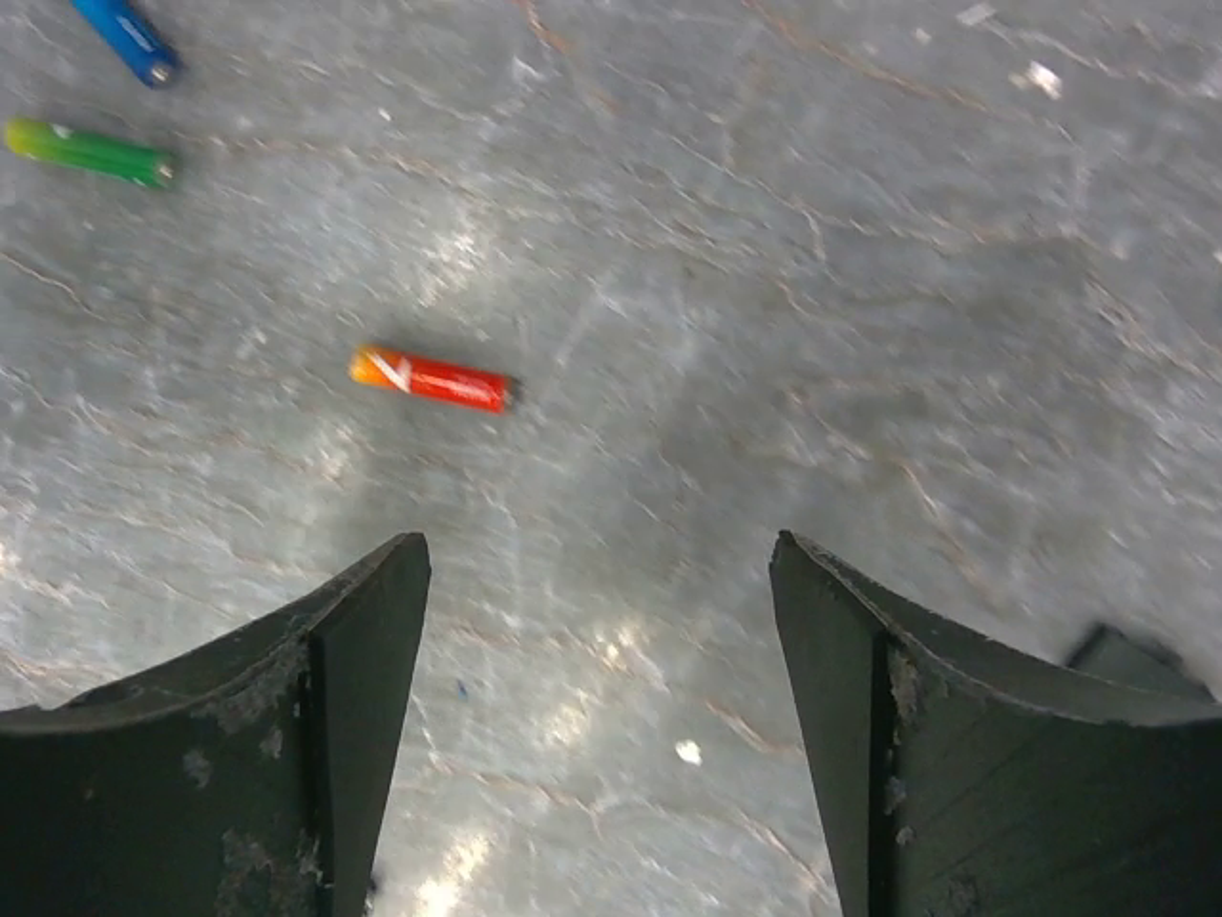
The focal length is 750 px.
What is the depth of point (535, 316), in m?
0.204
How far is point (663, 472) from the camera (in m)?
0.208
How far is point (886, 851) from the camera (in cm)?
9.2
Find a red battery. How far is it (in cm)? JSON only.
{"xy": [432, 377], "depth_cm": 20.0}
